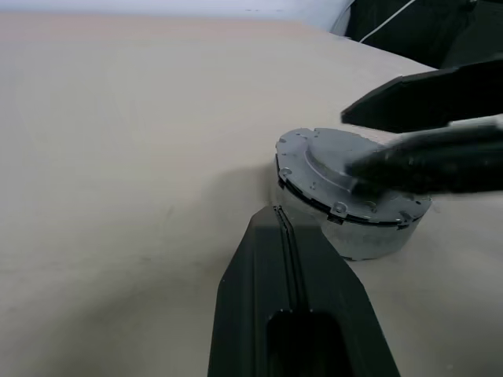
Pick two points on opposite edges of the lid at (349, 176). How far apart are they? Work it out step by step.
Actual size ≈ 8.6 cm
Edge pixels: (277, 144), (426, 210)
Size in pixels = √((426 - 277)² + (210 - 144)²) = 163 px
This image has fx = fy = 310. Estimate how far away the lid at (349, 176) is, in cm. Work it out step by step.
Depth = focal length × actual size / size in pixels = 310 × 8.6 / 163 = 16.4 cm
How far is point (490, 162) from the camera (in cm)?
9.8
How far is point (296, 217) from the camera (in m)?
0.083
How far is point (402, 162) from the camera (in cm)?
11.5
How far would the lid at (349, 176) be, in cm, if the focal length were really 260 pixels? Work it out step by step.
Depth = focal length × actual size / size in pixels = 260 × 8.6 / 163 = 13.7 cm
